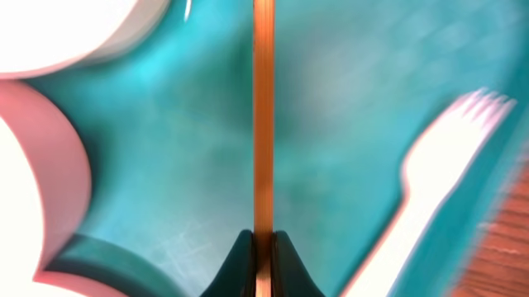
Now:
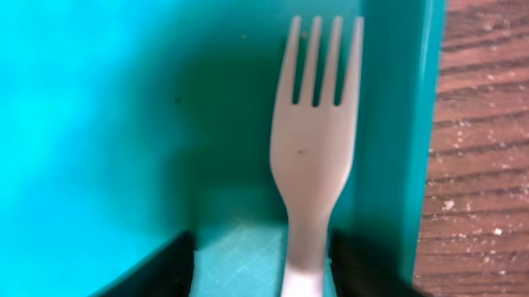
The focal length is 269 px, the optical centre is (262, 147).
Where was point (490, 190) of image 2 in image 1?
[509, 222]
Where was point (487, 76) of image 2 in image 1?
out of view
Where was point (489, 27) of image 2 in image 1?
out of view
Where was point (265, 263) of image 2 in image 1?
[364, 227]
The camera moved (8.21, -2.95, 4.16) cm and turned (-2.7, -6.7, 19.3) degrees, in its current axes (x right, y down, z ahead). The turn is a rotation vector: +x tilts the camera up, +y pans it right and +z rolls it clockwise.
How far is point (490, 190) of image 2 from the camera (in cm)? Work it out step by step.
Match in image 1: (509, 222)
Lens distortion: small
Without the rotation = (509, 222) rotated by (2.7, 6.7, -19.3) degrees = (583, 116)
Parallax in x = 583 - 490 = 93 px
Pixels from centre = 583 - 262 = 321 px
Depth = (focal length * move right - pixels from centre * move ahead) / parallax = (269 * 8.21 - 321 * 4.16) / 93 = (2208.49 - 1335.36) / 93 = 873.13 / 93 = 9.4 cm
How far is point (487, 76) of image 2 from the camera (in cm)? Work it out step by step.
Match in image 1: out of view, so can't triangulate
Depth by eye ≈ 8.1 cm
